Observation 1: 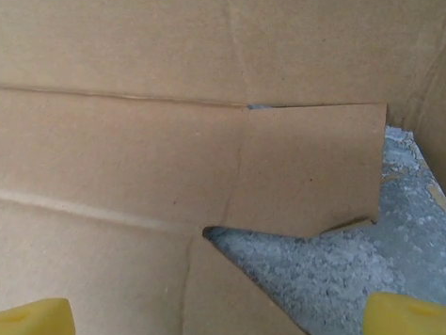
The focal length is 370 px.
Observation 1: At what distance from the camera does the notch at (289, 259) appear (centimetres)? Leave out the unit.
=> 13.0
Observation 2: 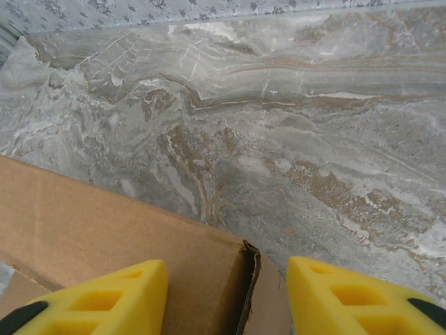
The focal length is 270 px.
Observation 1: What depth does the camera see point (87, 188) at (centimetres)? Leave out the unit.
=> 15.4
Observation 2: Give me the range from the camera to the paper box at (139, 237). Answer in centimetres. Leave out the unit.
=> 10.8
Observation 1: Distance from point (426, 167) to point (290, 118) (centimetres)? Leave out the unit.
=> 5.1
